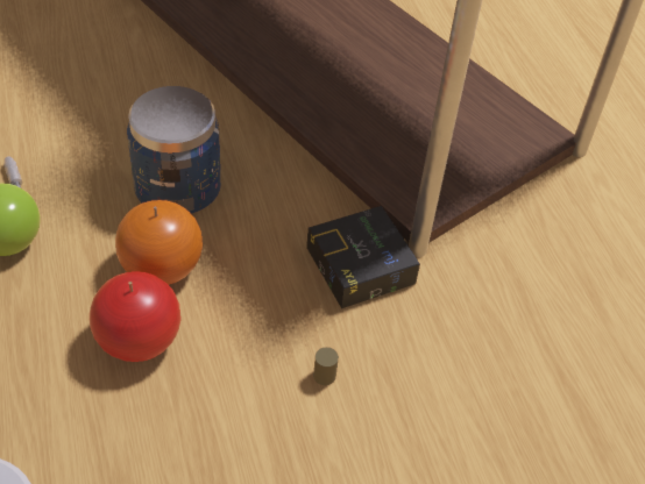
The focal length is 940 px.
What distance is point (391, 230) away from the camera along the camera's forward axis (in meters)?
0.841

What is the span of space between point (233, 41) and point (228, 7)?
0.062 m

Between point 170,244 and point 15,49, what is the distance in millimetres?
387

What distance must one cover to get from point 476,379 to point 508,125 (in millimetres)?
304

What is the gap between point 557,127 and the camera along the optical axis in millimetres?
966

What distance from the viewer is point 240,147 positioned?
3.091 feet

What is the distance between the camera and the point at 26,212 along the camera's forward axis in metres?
0.805

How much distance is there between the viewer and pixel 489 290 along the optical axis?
2.759 feet

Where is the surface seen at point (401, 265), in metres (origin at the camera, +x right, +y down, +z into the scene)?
(0.068, 0.021, 0.815)

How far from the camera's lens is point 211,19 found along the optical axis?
105.1 cm

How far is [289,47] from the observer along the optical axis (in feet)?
3.368

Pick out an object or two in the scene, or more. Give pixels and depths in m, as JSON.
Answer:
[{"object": "plug", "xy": [12, 171], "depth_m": 0.886}, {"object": "box", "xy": [362, 256], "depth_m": 0.819}, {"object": "jar", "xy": [175, 148], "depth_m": 0.809}, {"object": "cap", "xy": [325, 365], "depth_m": 0.745}]

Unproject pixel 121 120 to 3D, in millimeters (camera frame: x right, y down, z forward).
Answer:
(-205, -124, 958)

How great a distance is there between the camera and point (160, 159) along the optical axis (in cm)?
81.6

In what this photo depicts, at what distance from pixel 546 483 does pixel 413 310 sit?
0.605 feet
